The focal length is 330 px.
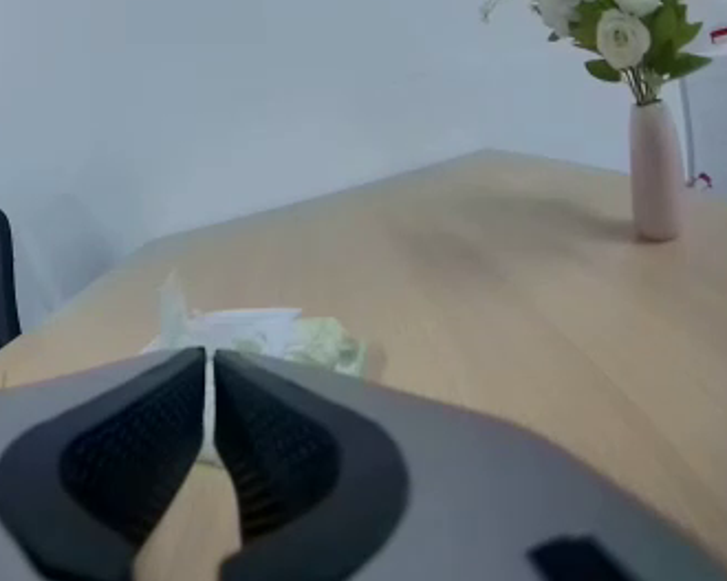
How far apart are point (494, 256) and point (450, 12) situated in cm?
70.9

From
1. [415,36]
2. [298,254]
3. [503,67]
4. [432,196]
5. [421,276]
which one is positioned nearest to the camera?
[421,276]

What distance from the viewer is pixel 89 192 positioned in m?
0.74

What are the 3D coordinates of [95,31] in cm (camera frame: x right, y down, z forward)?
(-69.9, -71.5, 52.4)

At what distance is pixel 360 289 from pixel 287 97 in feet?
1.98

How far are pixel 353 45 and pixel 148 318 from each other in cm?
76.6

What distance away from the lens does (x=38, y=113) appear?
23.07 inches

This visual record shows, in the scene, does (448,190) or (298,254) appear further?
(448,190)

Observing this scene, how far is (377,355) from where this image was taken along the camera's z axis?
0.29 metres

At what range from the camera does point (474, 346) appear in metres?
0.28

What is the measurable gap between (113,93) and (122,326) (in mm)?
738

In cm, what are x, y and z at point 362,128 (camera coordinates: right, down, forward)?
(1.8, -39.5, 79.1)

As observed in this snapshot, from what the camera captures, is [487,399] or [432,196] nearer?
[487,399]

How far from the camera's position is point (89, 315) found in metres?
0.42

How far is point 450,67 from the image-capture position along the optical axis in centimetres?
75.8

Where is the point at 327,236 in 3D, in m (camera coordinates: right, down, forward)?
(-0.057, -0.088, 0.561)

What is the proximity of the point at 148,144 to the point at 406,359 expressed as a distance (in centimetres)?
86.4

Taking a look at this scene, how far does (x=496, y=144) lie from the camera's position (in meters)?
0.86

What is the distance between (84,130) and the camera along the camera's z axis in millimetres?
652

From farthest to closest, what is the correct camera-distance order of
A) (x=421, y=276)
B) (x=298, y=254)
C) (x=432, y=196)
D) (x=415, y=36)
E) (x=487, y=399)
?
(x=415, y=36) > (x=432, y=196) > (x=298, y=254) > (x=421, y=276) > (x=487, y=399)

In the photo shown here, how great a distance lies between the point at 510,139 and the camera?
864mm

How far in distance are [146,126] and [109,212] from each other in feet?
1.01

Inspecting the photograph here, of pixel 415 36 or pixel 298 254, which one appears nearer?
pixel 298 254
